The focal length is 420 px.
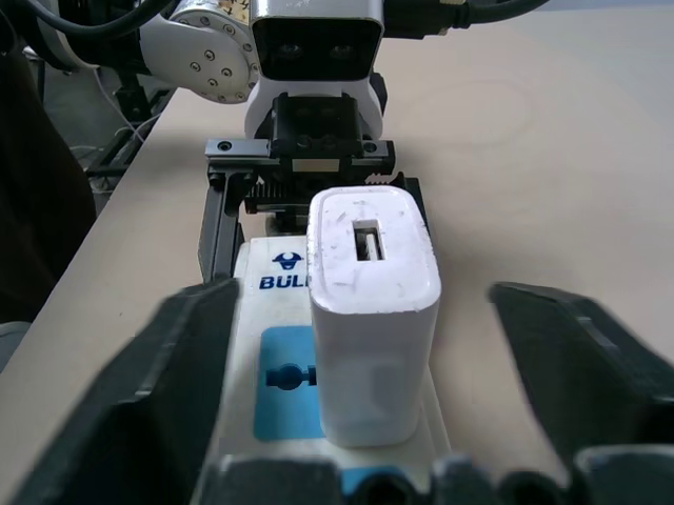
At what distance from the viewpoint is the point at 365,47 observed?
147 millimetres

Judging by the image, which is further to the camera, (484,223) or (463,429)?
(484,223)

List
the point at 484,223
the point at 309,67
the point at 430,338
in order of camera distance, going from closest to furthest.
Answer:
the point at 430,338, the point at 309,67, the point at 484,223

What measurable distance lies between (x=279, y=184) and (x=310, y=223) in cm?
8.7

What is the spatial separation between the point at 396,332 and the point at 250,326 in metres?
0.064

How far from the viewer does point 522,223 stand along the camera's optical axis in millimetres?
215

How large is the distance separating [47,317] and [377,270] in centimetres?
16.4

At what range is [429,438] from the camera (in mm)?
106

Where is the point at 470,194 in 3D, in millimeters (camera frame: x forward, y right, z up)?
(235, 78, 32)

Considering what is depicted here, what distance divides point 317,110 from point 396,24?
0.044 metres

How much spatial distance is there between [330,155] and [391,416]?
10.6 cm

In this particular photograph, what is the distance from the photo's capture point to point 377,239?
98 mm

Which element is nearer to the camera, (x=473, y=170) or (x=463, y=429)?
(x=463, y=429)

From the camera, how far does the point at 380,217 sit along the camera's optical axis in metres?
0.098

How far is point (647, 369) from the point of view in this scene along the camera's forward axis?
6.1 centimetres

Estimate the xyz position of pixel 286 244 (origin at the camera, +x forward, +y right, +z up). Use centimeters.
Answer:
(15.4, -1.7, 0.3)

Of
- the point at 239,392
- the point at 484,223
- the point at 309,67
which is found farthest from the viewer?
the point at 484,223

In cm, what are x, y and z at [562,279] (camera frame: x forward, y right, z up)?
(18.5, 10.4, -1.3)

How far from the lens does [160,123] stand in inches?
12.65

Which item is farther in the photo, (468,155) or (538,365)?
(468,155)

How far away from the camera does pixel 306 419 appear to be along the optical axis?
0.352 feet

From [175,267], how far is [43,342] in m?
0.059

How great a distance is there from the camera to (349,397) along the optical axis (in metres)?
0.088
